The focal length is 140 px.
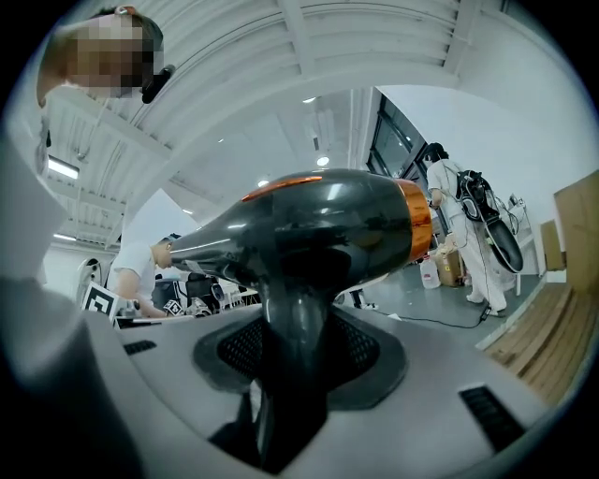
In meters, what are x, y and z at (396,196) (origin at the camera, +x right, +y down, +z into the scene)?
(0.067, -0.027, 0.085)

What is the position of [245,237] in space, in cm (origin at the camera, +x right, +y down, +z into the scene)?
(-3.5, 0.1, 8.7)

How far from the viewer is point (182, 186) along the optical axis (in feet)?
18.910

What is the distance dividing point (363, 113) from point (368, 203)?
17.489 ft

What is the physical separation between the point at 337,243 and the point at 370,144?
609.0 centimetres

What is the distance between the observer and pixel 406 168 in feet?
9.692

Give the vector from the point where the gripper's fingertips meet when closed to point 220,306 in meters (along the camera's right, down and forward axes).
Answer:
(-2.104, 1.838, 3.068)

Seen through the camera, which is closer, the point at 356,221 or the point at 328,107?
the point at 356,221

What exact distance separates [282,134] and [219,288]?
582.9cm

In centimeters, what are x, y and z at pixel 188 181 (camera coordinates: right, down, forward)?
(-538.9, -261.7, 545.0)

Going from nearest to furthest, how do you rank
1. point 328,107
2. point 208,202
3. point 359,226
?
point 359,226, point 328,107, point 208,202

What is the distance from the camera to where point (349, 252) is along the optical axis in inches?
3.25

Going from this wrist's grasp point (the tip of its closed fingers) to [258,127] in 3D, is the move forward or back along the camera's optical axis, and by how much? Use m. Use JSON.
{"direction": "forward", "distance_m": 4.209}

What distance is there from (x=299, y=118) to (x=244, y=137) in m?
2.192

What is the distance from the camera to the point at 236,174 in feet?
20.387

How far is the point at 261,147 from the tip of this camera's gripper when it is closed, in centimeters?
652.6

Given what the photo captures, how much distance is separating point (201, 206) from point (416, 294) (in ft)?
33.442

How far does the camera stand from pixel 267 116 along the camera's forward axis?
13.003ft

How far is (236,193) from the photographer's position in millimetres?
7418

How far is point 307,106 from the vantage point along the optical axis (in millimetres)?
3662

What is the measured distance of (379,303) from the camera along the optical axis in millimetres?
1917

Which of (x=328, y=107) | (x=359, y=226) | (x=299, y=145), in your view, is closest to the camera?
(x=359, y=226)

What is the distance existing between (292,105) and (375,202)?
567.3 centimetres

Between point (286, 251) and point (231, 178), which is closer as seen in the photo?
point (286, 251)

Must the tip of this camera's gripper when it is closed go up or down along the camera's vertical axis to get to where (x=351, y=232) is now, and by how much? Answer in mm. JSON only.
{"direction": "up", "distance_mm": 55}

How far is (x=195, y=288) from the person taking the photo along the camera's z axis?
6.740 ft

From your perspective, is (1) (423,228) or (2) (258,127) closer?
(1) (423,228)
